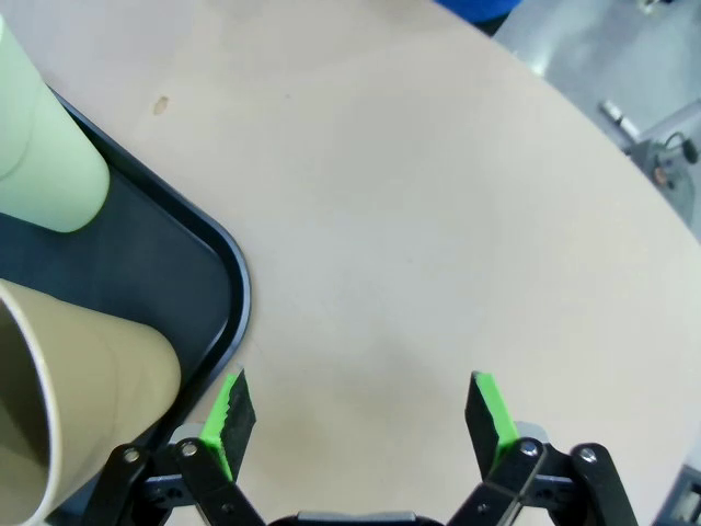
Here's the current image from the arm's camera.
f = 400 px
Prompt: In this picture, how far from the camera is the spot at pixel [61, 349] (m)?
Response: 0.095 m.

Prompt: Tell me the distance between the camera and the spot at pixel [88, 179]. I need it in m.
Response: 0.208 m.

Prompt: i need the depth for the spot at pixel [434, 409]
I need it in m.
Response: 0.252 m.

Prompt: How much extra depth does the spot at pixel [661, 506] have over the spot at pixel [105, 434] (m)?
Response: 0.155 m.

Prompt: Is the spot at pixel [351, 499] further away from the camera than the spot at pixel [585, 126]?
Response: Nope.

Prompt: how far between the spot at pixel [585, 126] and the spot at pixel [661, 506]
I need it in m.
Response: 0.392 m.

Prompt: How distant is the spot at pixel [434, 409] from the spot at pixel [351, 499] (m)?
Response: 0.083 m.

